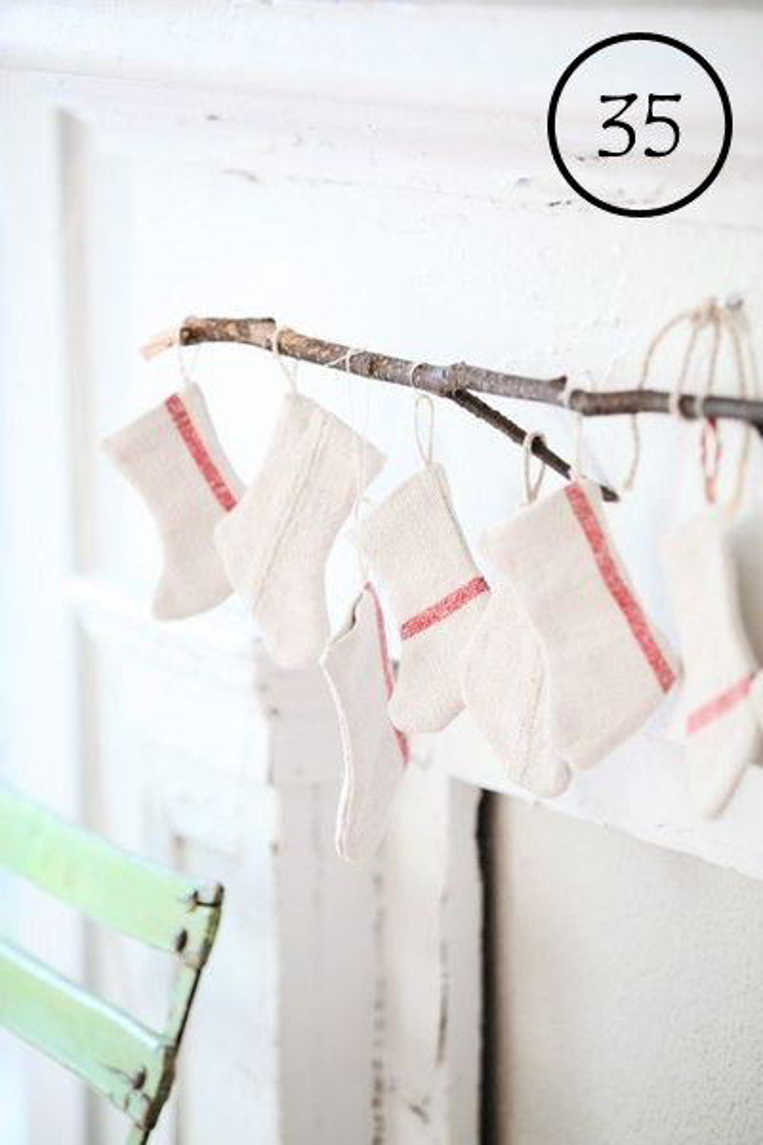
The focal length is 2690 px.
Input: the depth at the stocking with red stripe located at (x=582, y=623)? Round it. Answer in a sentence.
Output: The camera sees the stocking with red stripe located at (x=582, y=623) at a depth of 4 ft.
